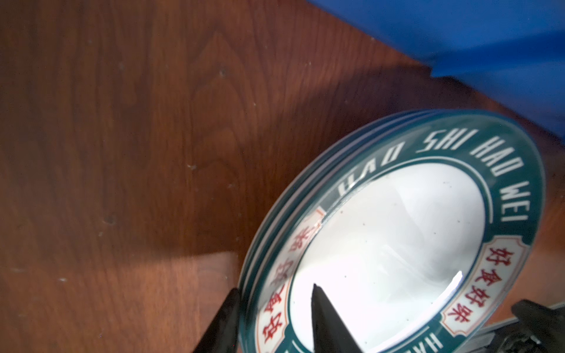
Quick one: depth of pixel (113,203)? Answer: 0.09m
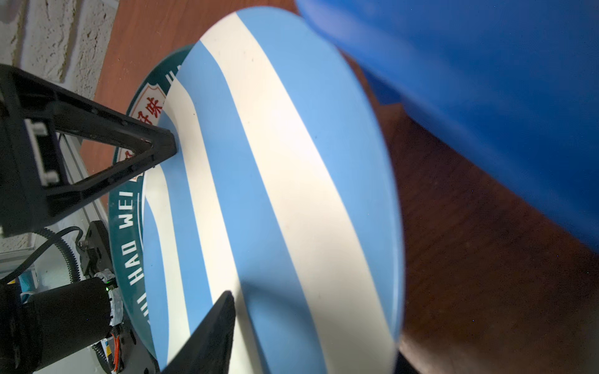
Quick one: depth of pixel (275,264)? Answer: 0.09m
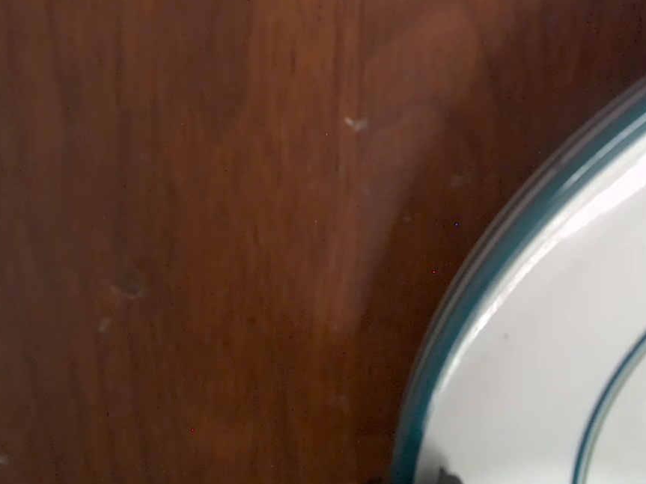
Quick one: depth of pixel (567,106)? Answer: 0.08m
